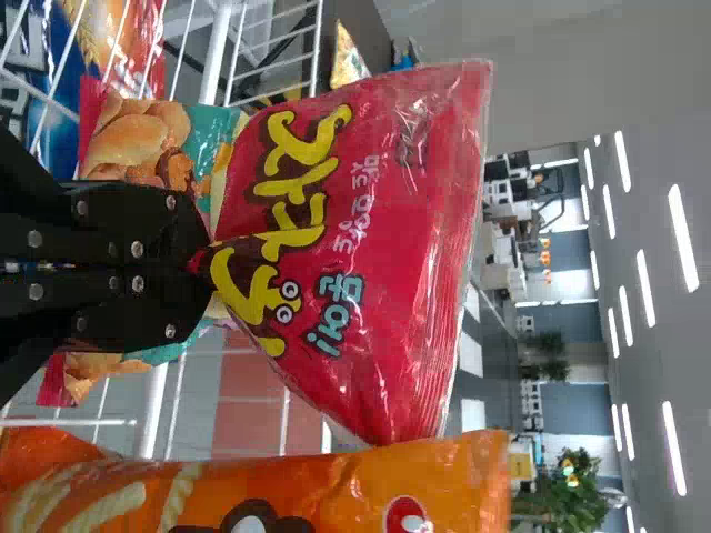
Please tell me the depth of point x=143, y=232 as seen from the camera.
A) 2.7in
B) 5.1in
B) 5.1in
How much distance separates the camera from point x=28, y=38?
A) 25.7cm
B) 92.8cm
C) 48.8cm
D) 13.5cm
A) 25.7cm
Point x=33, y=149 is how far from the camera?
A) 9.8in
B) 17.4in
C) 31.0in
A) 9.8in
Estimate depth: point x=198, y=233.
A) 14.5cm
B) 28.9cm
A) 14.5cm
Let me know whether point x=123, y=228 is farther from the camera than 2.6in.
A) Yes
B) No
A) Yes
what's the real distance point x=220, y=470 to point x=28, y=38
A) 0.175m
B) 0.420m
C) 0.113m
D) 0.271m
D) 0.271m
